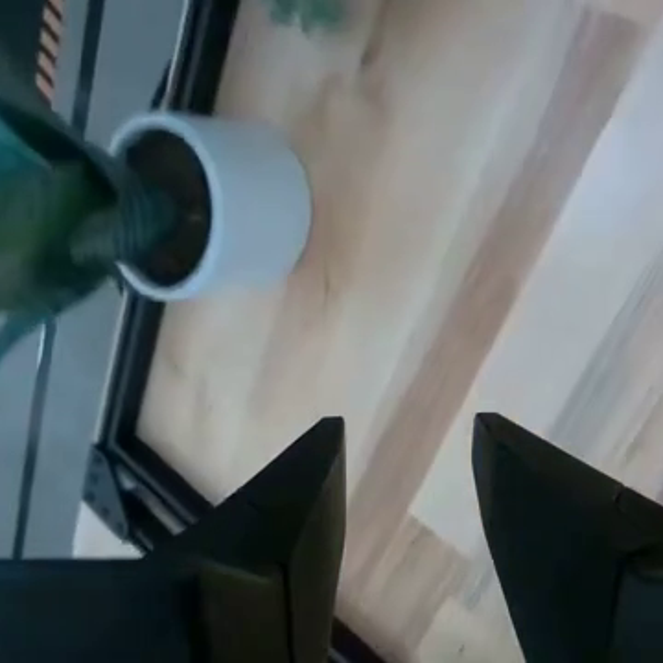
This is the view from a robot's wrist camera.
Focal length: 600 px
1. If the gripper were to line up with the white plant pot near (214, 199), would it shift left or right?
Left
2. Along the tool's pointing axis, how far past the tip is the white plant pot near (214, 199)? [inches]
7.9 inches
